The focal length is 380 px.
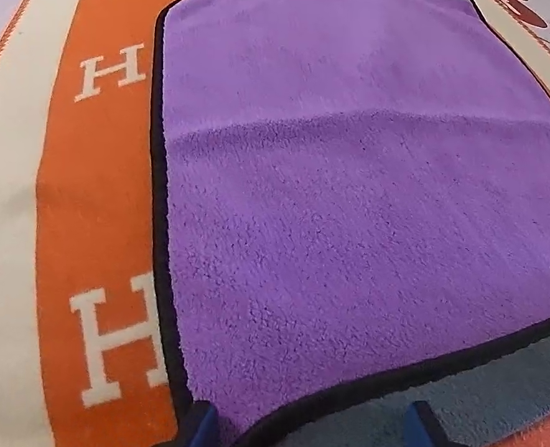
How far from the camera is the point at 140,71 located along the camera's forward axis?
219 mm

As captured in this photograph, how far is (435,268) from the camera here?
15.5 centimetres

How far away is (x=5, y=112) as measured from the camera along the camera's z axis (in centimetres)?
20.5

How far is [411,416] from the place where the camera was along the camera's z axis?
9.5 centimetres

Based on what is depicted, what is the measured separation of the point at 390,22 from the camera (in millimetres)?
261

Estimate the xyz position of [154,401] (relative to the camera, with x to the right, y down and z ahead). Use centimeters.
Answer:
(-4.6, 6.3, 12.4)

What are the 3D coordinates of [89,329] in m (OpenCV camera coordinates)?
(-0.075, 0.038, 0.137)

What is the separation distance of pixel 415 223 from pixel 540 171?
4.33 inches

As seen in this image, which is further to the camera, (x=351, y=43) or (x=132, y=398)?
(x=351, y=43)

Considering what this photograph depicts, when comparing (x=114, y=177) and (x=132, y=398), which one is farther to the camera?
(x=114, y=177)

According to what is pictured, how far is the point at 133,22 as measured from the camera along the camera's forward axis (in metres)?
0.256

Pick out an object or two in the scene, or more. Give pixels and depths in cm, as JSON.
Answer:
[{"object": "orange blanket", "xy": [104, 215], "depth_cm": 16.4}, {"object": "purple towel", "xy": [371, 190], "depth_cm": 17.3}]

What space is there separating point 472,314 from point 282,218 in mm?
91

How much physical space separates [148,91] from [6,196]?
0.322 feet

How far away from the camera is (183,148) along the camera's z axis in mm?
180

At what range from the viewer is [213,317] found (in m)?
0.138

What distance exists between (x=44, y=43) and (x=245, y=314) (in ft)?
0.930

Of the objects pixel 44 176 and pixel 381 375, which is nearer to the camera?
pixel 381 375
